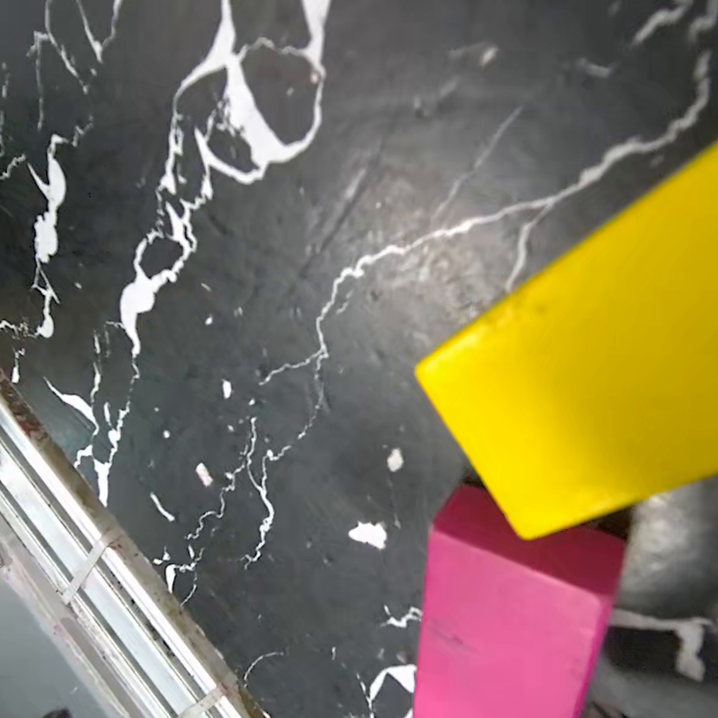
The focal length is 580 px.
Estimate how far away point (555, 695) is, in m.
0.095
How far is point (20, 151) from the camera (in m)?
0.143
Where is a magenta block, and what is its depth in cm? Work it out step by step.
Location: (517, 599)
Opposite edges: (420, 639), (587, 688)
Size in the image = sqrt((587 - 420)**2 + (688 - 639)**2) = 174 px
True size ~ 2.9 cm
Depth = focal length * true size / size in the image = 580 * 2.9 / 174 = 9.7 cm
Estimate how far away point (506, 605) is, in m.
0.093
